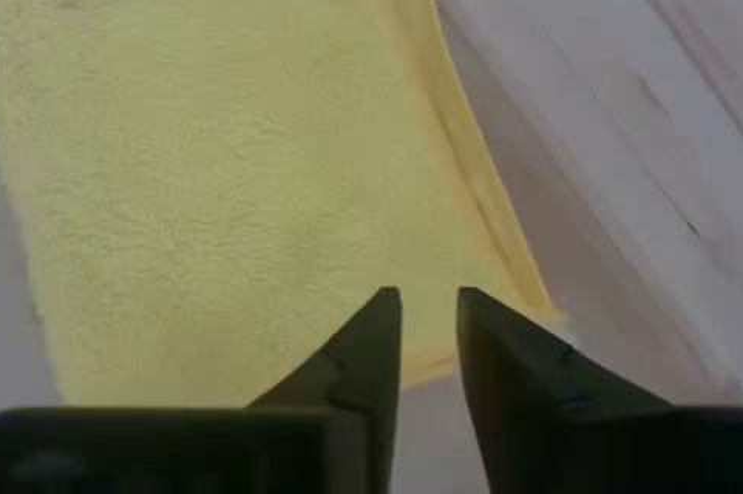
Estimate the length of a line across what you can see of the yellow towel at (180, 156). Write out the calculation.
Physical size ≈ 15.3 cm
Edges: (14, 205), (455, 78)
Size in pixels = √((455 - 14)² + (205 - 78)²) = 459 px
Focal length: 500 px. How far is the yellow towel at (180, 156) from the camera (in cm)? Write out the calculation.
Depth = focal length × physical size / size in pixels = 500 × 15.3 / 459 = 16.7 cm
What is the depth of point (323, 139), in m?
0.174
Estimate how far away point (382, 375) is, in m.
0.067
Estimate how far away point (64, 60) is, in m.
0.164
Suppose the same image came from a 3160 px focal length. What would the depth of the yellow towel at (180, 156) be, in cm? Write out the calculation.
Depth = focal length × physical size / size in pixels = 3160 × 15.3 / 459 = 105.3 cm
